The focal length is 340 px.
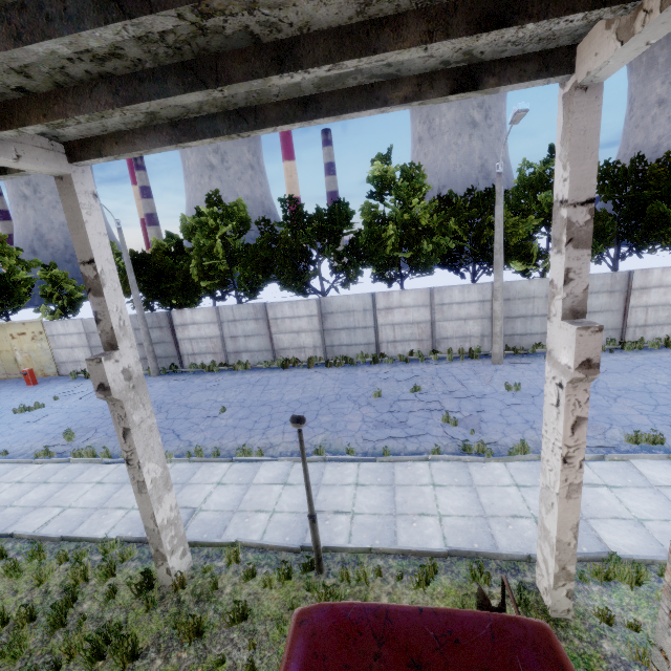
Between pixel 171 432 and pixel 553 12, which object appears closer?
pixel 553 12

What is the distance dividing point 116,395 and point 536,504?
8938mm

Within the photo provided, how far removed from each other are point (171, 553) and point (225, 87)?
25.2 ft

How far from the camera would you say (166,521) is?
6.40m

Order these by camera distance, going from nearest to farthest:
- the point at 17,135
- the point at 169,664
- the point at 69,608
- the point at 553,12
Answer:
the point at 553,12
the point at 17,135
the point at 169,664
the point at 69,608

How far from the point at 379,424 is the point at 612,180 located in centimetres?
1974

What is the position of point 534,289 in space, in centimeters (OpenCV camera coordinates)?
(986, -226, 1666)

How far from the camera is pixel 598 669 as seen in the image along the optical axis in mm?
4738

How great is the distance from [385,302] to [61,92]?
50.8ft

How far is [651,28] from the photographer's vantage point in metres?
2.81

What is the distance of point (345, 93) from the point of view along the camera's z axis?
4.16 m

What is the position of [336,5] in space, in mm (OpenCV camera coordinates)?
(4, -2828, 2877)

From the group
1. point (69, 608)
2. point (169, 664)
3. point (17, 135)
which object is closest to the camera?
point (17, 135)

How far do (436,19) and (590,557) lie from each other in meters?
8.55

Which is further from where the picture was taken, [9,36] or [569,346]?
[569,346]

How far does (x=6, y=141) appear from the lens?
13.5 feet

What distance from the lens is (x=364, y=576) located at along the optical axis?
20.7 feet

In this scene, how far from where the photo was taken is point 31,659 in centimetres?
565

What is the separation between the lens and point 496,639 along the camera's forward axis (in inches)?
79.8

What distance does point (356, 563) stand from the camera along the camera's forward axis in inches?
265

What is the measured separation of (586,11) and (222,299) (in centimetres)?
2287

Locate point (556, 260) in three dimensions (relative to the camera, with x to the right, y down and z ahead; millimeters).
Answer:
(2955, -1004, 4492)

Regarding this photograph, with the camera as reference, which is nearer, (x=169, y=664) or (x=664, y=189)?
(x=169, y=664)
